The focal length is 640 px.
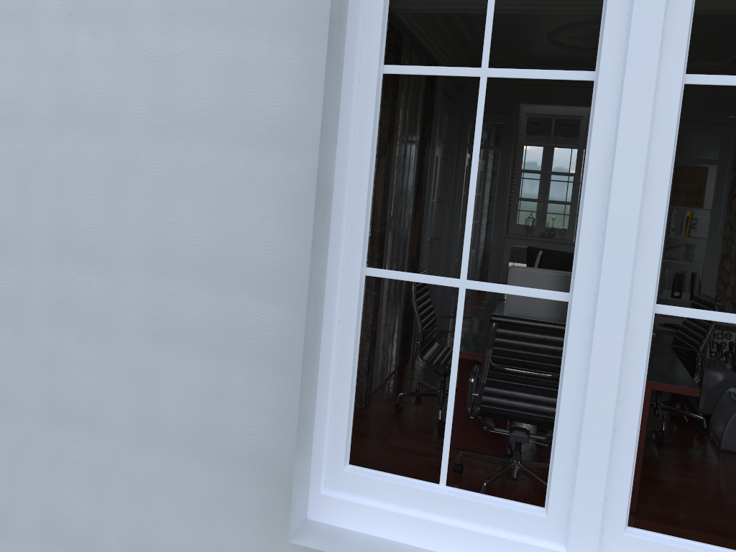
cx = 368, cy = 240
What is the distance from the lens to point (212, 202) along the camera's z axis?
199 cm

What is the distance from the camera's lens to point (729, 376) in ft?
16.0

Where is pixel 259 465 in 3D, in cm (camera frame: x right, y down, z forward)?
(-34, 71, 200)

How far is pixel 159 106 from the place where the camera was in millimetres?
2024

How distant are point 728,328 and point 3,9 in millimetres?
5379

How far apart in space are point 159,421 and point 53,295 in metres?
0.58

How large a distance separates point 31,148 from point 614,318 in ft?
6.33

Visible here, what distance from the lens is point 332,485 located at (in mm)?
1794

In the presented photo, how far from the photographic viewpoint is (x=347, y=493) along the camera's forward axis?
70.1 inches

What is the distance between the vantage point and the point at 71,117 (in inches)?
83.7

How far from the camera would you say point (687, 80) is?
1.49 meters

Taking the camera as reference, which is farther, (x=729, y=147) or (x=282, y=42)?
(x=729, y=147)

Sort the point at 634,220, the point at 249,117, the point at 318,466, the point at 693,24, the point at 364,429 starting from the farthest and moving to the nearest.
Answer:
1. the point at 693,24
2. the point at 364,429
3. the point at 249,117
4. the point at 318,466
5. the point at 634,220

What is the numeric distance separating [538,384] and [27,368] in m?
2.40

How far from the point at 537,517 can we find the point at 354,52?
1297mm

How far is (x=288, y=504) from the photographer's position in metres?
1.97

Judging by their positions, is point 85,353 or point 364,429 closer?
point 85,353

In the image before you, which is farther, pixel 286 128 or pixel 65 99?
pixel 65 99

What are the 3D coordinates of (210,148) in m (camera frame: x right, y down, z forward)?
(-0.49, -0.29, 1.98)

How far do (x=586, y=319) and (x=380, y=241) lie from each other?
3071mm

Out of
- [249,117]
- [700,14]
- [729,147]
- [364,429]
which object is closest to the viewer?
[249,117]

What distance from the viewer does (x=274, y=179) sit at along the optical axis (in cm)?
192

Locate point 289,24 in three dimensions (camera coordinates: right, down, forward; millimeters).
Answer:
(-232, -636, 1878)
